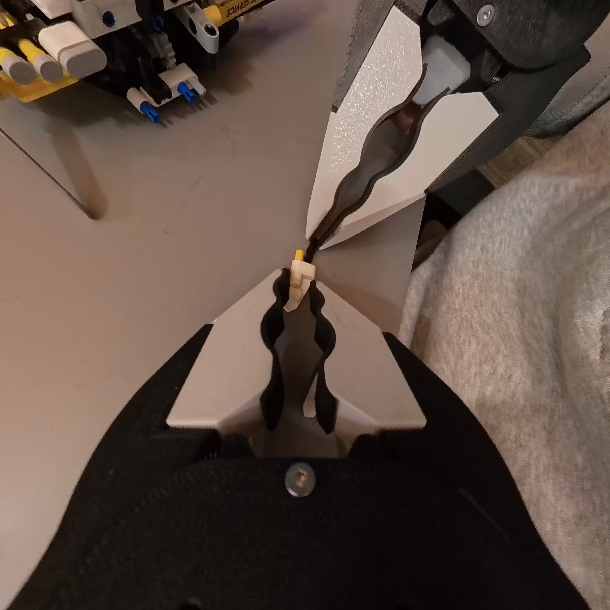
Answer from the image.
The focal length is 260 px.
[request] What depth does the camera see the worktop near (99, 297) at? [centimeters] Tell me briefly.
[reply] It's roughly 11.5 cm from the lens.
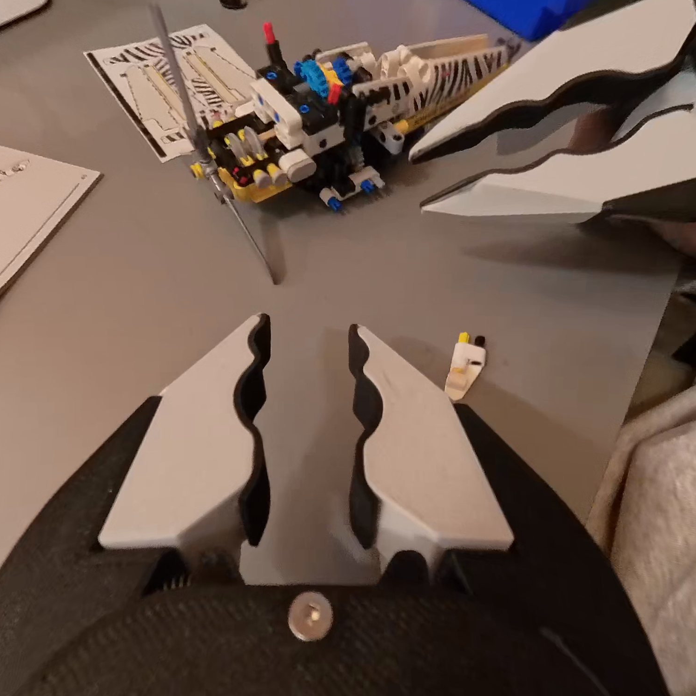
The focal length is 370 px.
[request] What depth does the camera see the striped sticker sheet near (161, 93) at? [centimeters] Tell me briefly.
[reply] It's roughly 27.3 cm from the lens.
